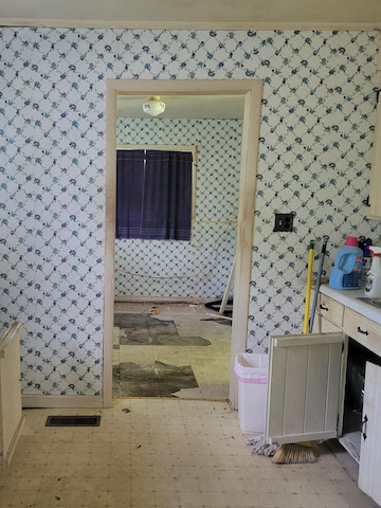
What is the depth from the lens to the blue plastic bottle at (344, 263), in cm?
254.3
